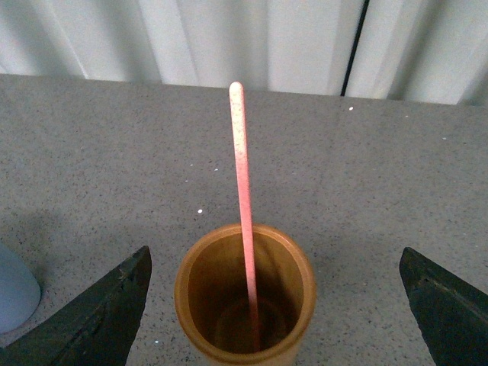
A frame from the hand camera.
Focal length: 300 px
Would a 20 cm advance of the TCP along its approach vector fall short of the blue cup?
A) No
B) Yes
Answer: A
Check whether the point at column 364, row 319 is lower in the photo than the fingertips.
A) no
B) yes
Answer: B
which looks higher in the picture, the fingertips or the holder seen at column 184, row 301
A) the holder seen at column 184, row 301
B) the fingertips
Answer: B
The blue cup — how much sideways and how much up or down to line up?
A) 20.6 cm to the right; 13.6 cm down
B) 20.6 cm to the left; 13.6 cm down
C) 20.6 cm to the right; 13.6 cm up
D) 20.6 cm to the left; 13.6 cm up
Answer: B
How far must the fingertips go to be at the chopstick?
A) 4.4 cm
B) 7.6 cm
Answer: B
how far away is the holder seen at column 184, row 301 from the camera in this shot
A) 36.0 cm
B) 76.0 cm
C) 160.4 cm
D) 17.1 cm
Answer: D
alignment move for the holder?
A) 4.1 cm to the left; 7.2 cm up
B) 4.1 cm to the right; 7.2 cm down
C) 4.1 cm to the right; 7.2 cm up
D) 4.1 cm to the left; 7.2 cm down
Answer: D
